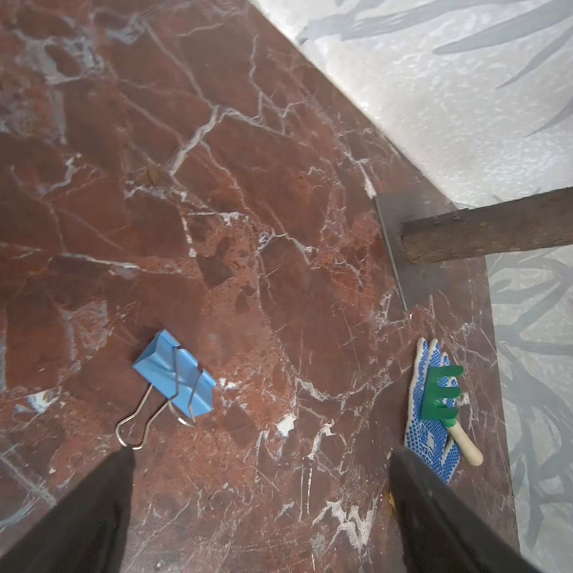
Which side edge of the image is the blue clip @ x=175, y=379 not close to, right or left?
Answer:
Right
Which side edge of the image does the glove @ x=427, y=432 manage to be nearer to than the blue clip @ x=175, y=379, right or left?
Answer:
Right
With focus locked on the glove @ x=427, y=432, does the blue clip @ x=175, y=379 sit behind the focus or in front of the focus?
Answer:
In front of the focus
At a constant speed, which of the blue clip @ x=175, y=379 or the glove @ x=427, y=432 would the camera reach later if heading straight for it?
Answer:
The glove
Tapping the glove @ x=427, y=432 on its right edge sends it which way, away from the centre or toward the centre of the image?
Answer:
Toward the centre
